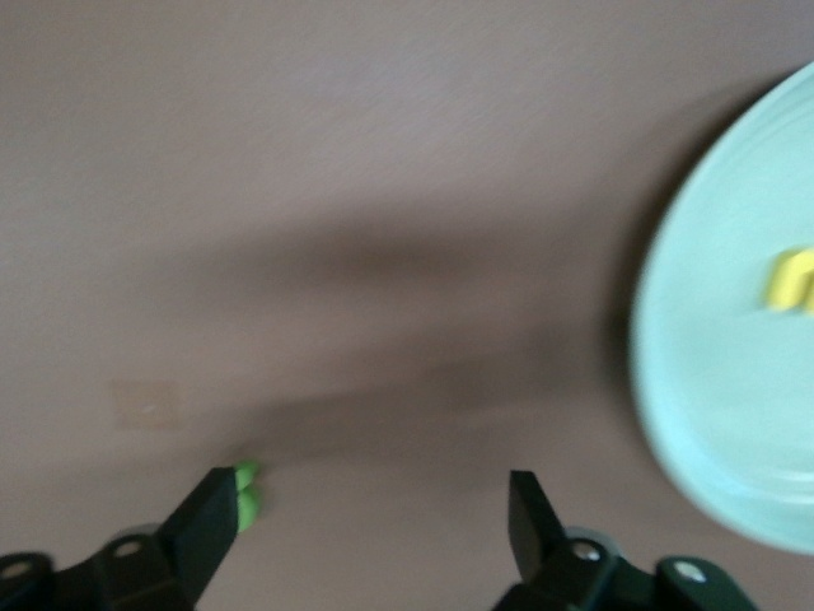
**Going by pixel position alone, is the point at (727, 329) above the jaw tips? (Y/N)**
Y.

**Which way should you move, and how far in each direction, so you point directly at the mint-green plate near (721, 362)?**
It needs 0.138 m to the right and 0.033 m up.

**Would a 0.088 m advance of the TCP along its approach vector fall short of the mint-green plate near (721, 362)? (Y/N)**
N.

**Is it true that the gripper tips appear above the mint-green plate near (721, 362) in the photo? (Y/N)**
N.

